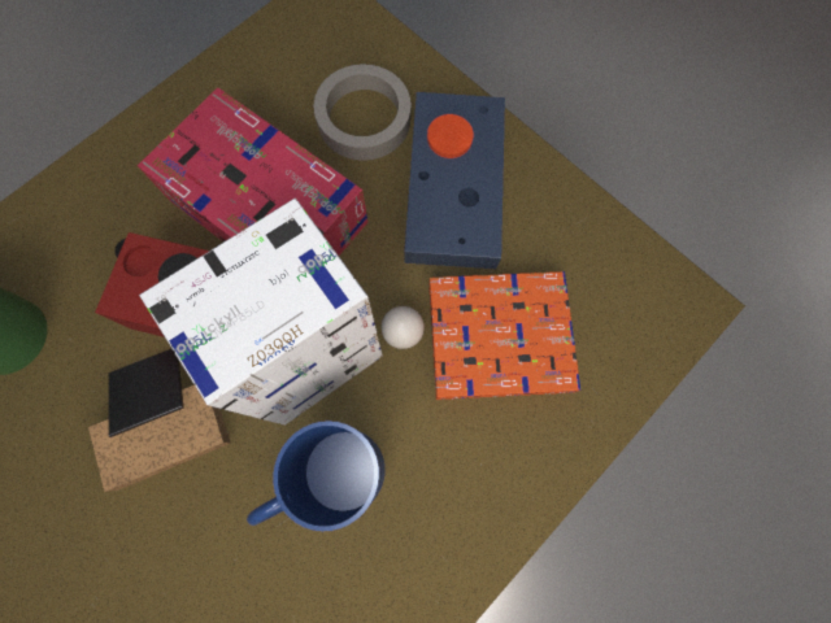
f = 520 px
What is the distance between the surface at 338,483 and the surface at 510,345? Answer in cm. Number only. 19.9
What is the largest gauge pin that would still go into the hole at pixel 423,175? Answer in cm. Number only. 1.1
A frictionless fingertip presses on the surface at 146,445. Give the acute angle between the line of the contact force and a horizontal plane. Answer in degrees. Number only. 90
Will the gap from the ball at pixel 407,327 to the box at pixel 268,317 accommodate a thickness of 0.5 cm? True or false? True
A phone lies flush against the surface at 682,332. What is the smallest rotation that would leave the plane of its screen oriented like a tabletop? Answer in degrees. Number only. 0
